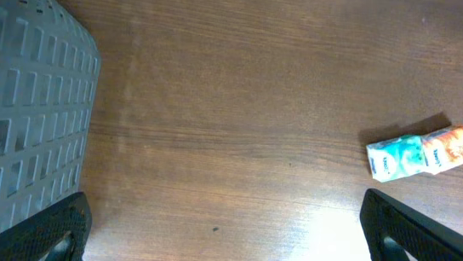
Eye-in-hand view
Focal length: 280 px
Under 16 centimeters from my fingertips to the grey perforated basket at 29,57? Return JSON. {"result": false}
